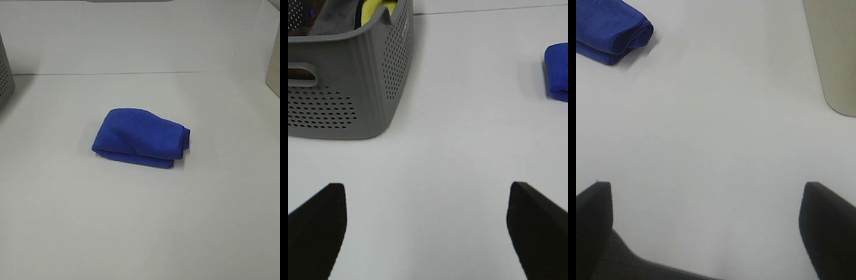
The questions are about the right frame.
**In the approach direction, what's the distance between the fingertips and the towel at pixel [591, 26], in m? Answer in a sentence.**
Counting only the direction the gripper points, the towel at pixel [591, 26] is ahead of the jaw tips by 0.368 m.

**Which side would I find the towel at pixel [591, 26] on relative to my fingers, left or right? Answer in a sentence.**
To grasp the towel at pixel [591, 26], the jaws have to slide left.

